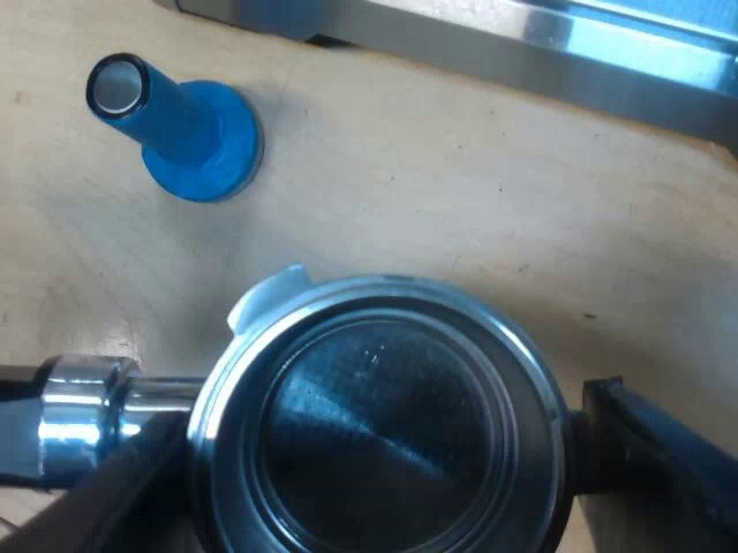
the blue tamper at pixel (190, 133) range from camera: 264 millimetres.
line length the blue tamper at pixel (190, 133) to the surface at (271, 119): 44 millimetres.
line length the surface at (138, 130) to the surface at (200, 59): 78 millimetres.
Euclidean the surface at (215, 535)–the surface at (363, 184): 200 millimetres.
